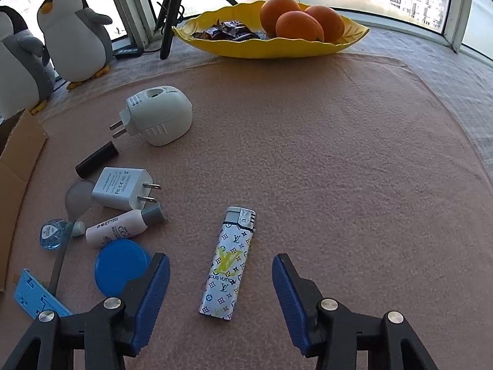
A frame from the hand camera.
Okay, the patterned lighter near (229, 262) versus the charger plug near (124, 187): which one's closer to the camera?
the patterned lighter
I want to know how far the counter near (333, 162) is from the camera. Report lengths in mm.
193 mm
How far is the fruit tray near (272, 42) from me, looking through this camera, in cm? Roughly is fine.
23 cm
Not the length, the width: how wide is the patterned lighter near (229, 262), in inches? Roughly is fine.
1 in
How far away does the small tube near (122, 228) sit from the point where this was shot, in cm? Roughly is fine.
17 cm
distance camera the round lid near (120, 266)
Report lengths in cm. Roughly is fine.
16 cm
